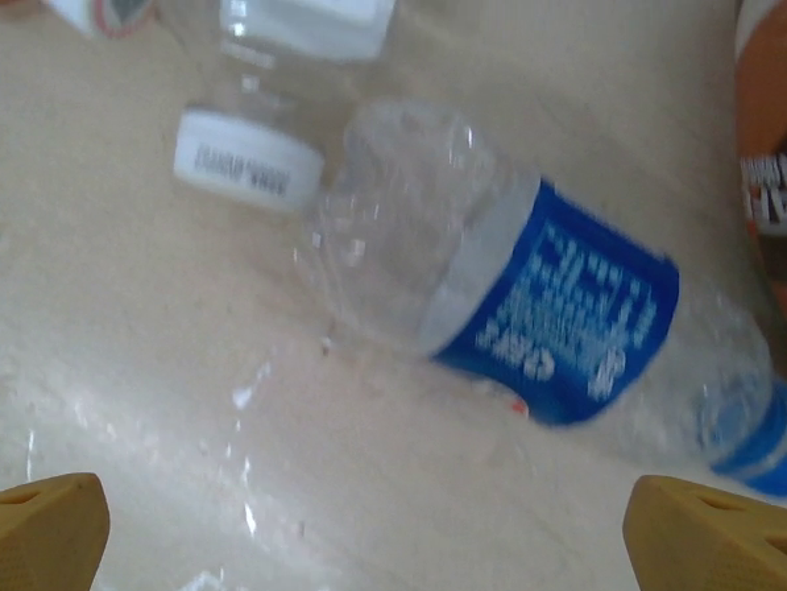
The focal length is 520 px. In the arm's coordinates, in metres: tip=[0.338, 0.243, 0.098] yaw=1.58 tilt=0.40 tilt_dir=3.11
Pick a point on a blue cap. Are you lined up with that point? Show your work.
Blue cap: pixel (758, 461)
Going straight down, the gripper lands at: (363, 394)
Gap right in the picture ≈ 0.106 m
Gap up in the picture ≈ -0.009 m
Picture right, in the arm's axes = (cos(yaw), sin(yaw)) = (cos(1.58), sin(1.58)) = (-0.009, 1.000)
Picture up, in the arm's axes = (-sin(yaw), cos(yaw)) = (-1.000, -0.009)
Move = gap right × picture right + gap up × picture up = 0.106 × (-0.009, 1.000) + (-0.009) × (-1.000, -0.009) = (0.008, 0.106) m
New position = tip + move = (0.338, 0.243) + (0.008, 0.106) = (0.346, 0.349) m
Distance to move = √(0.008² + 0.106²) = 0.106 m
Lined up (within 0.02 m)? 0.106 ≥ 0.02, so no
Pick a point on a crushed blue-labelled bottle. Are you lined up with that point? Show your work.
Crushed blue-labelled bottle: pixel (446, 252)
Going straight down, the gripper lands at: (363, 394)
Gap right in the picture ≈ 0.018 m
Gap up in the picture ≈ 0.046 m
Picture right, in the arm's axes = (cos(yaw), sin(yaw)) = (cos(1.58), sin(1.58)) = (-0.009, 1.000)
Picture up, in the arm's axes = (-sin(yaw), cos(yaw)) = (-1.000, -0.009)
Move = gap right × picture right + gap up × picture up = 0.018 × (-0.009, 1.000) + 0.046 × (-1.000, -0.009) = (-0.046, 0.018) m
New position = tip + move = (0.338, 0.243) + (-0.046, 0.018) = (0.292, 0.261) m
Distance to move = √((-0.046)² + 0.018²) = 0.049 m
Lined up (within 0.02 m)? 0.049 ≥ 0.02, so no
